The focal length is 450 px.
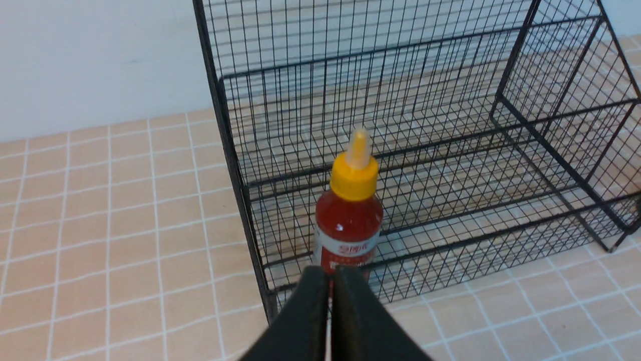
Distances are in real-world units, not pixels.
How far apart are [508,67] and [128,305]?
0.511m

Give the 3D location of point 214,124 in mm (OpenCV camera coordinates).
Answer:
(-141, -81, 592)

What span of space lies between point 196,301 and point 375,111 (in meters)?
0.340

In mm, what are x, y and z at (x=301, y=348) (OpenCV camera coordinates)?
(-3, 27, 77)

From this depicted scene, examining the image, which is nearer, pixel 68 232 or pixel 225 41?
pixel 68 232

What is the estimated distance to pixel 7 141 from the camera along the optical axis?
22.02 inches

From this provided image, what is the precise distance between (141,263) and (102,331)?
0.071 metres

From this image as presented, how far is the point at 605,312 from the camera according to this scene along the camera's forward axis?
0.424m

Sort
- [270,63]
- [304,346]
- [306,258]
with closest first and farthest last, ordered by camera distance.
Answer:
[304,346]
[306,258]
[270,63]

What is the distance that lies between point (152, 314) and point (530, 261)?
1.216 ft

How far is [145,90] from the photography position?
0.566 metres

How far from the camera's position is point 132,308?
41.8 cm

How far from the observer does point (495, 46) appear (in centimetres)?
69.8

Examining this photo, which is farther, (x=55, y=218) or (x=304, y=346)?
(x=55, y=218)

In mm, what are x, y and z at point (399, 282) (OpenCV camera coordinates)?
(76, 93, 440)

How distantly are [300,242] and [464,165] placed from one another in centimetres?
23.0

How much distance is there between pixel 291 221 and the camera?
48.6cm

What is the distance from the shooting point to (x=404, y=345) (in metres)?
0.078

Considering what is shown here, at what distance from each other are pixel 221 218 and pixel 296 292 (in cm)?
40.5

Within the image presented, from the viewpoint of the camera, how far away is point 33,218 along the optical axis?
48.5 cm

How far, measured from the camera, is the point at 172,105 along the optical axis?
593 millimetres

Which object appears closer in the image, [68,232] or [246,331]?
[246,331]

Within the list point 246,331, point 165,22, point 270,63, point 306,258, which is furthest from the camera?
point 270,63
